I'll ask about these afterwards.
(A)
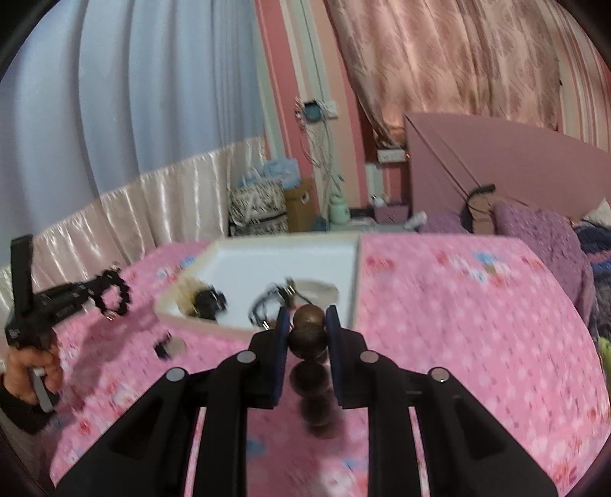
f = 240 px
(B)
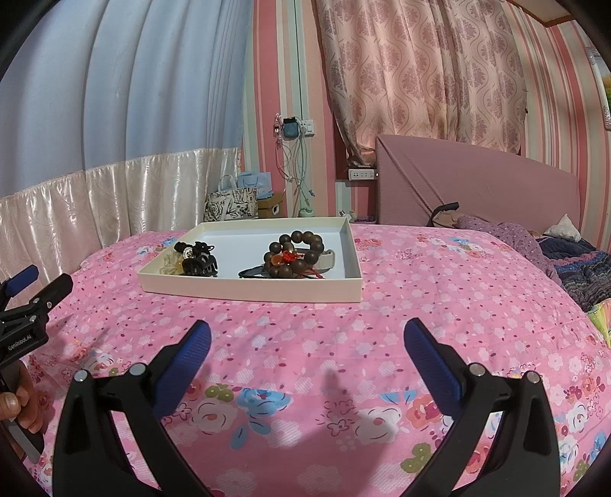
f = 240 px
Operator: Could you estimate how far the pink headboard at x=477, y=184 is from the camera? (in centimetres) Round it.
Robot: roughly 108 cm
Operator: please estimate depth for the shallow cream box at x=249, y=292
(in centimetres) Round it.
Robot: roughly 28 cm
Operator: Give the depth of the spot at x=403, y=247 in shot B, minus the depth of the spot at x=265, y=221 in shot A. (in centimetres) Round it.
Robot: -62 cm
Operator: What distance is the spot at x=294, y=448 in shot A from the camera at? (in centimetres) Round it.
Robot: roughly 16 cm
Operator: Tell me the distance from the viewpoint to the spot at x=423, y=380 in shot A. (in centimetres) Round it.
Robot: roughly 6 cm
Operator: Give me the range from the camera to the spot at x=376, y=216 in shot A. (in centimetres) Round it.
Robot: roughly 123 cm
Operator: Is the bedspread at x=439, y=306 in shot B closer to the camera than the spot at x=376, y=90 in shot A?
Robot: yes
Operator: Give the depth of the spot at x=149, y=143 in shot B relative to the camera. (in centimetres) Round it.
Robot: roughly 59 cm
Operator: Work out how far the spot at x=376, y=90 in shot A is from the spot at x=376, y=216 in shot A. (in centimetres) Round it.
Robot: roughly 68 cm
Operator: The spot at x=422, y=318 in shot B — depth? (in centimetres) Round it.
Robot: roughly 23 cm
